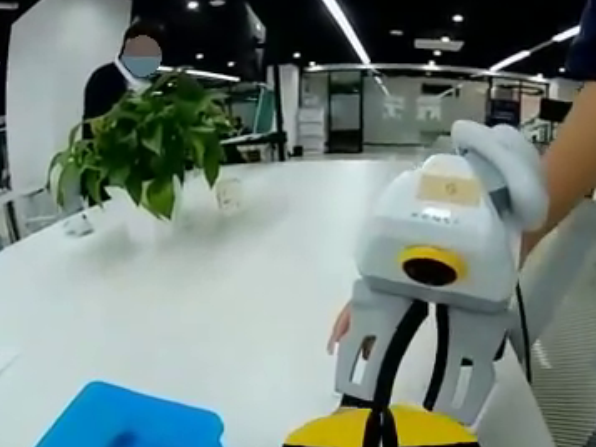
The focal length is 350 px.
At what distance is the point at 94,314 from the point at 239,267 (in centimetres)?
24.0

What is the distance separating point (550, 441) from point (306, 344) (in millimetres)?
245

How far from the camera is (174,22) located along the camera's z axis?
3753 mm

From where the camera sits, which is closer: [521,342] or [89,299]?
[521,342]

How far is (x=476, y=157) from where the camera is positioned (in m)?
0.148

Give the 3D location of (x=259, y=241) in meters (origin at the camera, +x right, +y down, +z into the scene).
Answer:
(-0.073, 0.032, 0.660)

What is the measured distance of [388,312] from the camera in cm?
17.9

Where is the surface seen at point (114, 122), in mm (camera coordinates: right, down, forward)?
(-370, -199, 609)

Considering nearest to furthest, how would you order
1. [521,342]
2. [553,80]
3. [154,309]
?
[521,342] → [154,309] → [553,80]

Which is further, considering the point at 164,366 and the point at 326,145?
the point at 326,145

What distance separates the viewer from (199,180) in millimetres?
1432

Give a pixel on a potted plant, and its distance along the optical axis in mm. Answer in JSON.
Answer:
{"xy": [147, 147], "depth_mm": 552}

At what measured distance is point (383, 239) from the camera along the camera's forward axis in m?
0.145

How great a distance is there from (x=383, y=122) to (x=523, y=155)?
17.810 feet

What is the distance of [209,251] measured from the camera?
2.054 ft

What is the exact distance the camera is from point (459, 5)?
362.3 centimetres

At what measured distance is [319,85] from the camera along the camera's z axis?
17.534 feet

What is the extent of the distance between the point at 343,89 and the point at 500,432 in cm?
557.6
